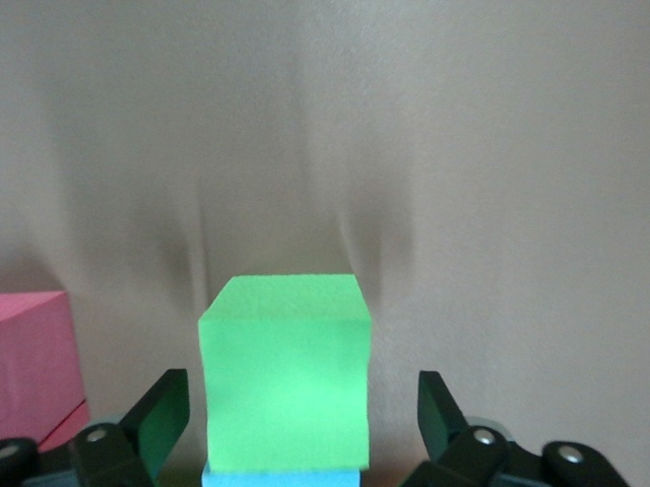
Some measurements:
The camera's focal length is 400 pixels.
What is the vertical displacement of the pink cube at [36, 365] from the gripper axis in the gripper frame? Tell me briefly.
Answer:
Move 0.012 m up.
How far do the arm's fingertips sit from the green block at [284, 380]? Tell me briefly.
Answer:
I estimate 0.042 m.
The pink cube at [36, 365] is to the right of the end effector, true? Reply YES or NO.
Answer:
NO
